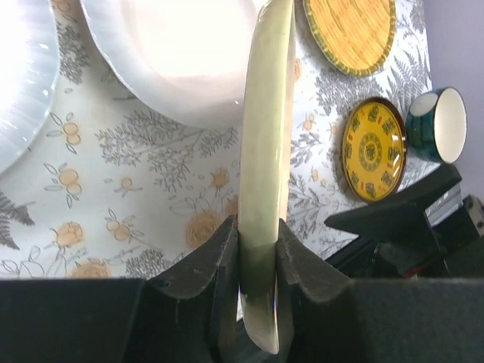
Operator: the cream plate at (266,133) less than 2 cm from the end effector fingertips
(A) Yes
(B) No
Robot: B
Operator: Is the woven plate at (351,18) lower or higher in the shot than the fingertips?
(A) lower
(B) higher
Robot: B
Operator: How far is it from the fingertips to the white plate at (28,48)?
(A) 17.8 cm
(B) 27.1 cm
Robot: A
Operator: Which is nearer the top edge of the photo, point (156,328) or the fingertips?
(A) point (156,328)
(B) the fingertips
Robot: B
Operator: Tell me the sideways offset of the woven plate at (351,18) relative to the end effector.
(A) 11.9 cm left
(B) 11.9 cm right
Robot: B
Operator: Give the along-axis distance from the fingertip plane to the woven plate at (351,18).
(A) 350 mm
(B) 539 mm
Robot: A
